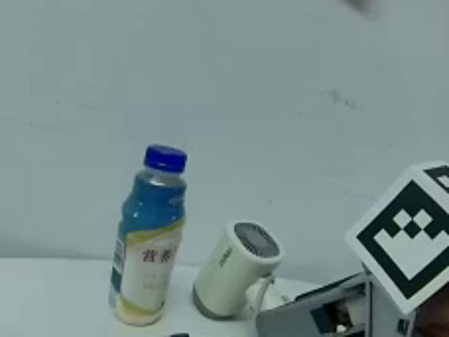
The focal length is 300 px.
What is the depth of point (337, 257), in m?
0.574
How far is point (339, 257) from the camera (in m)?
0.576
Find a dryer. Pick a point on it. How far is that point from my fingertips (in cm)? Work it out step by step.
Where the fingertips would meet: at (206, 332), depth ≈ 11.0 cm
Dryer: at (235, 269), depth ≈ 32.3 cm
Ahead = object depth - fingertip depth = 32.3 - 11.0 = 21.3 cm
Right of the fingertips ≈ 4.7 cm
Down from the fingertips ≈ 2.9 cm
Distance = √(ahead² + right² + down²) = √(21.3² + 4.7² + 2.9²) = 22.0 cm
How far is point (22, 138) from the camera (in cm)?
35.4
